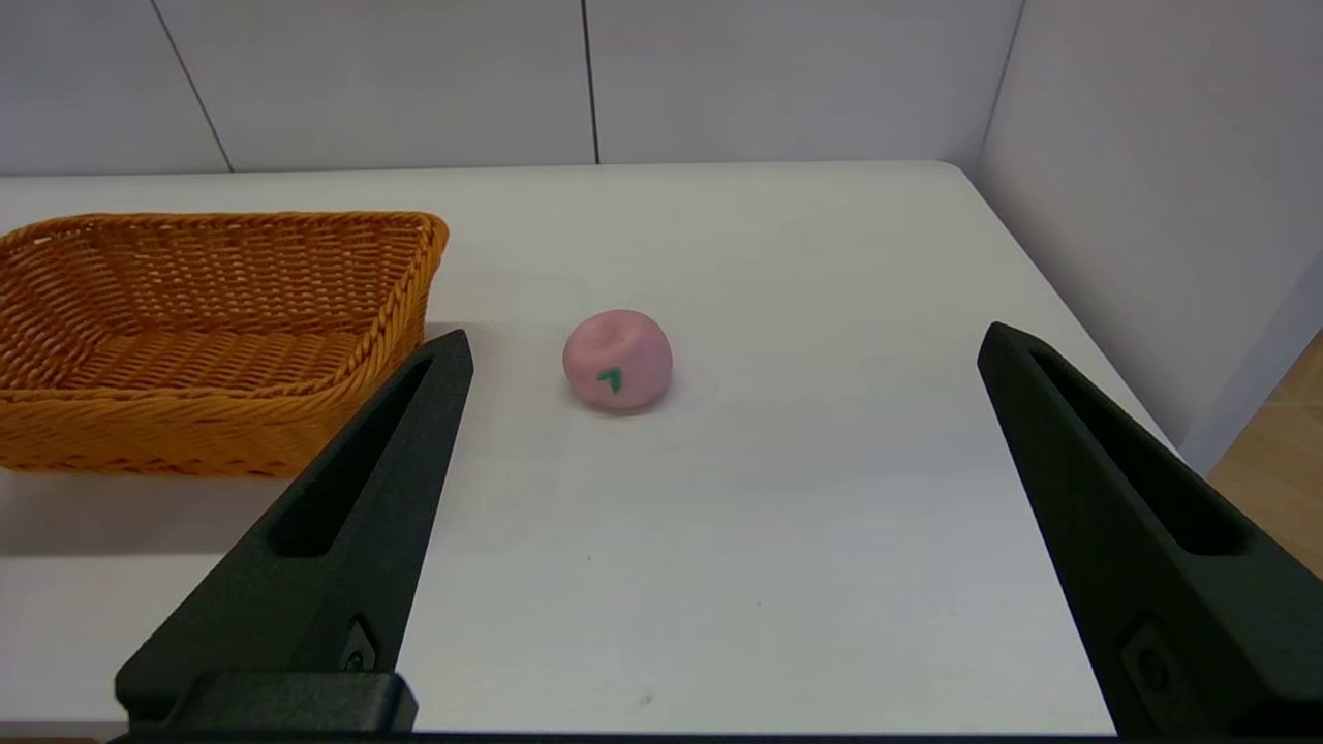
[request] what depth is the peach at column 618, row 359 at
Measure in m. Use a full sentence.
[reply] The peach at column 618, row 359 lies at roughly 0.350 metres from the camera.
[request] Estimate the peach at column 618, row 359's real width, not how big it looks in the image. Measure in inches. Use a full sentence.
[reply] In reality, the peach at column 618, row 359 is 2.3 inches wide.
